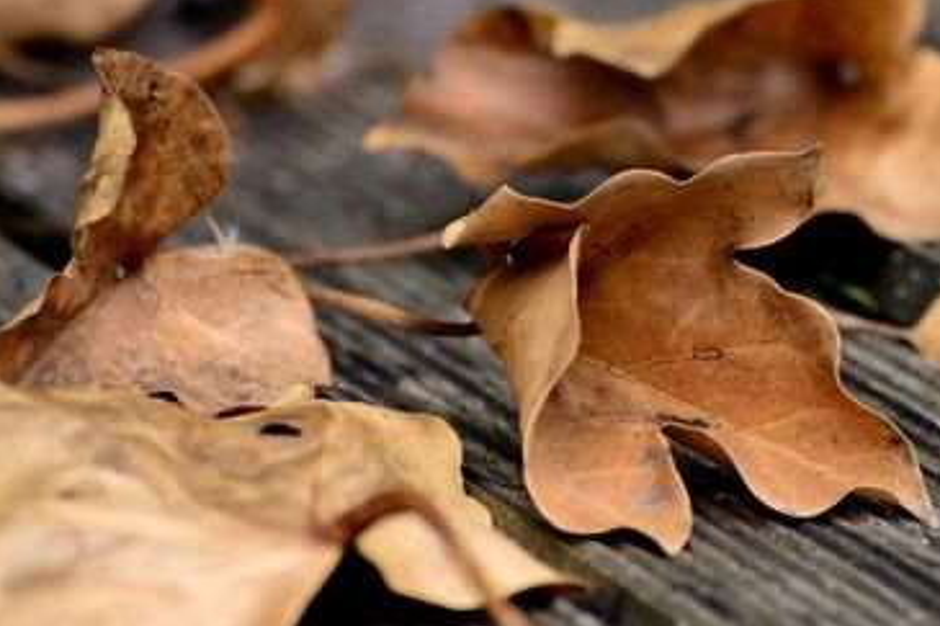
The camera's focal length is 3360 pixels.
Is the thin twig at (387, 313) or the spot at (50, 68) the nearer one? The thin twig at (387, 313) is in front.
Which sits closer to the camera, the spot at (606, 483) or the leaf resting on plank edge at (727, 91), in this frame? The spot at (606, 483) is closer to the camera.
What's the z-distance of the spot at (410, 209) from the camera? It's roughly 492 millimeters from the lens.
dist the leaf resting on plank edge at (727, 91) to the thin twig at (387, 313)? Approximately 80 millimeters.
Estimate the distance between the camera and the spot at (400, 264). Depth: 466 millimeters.
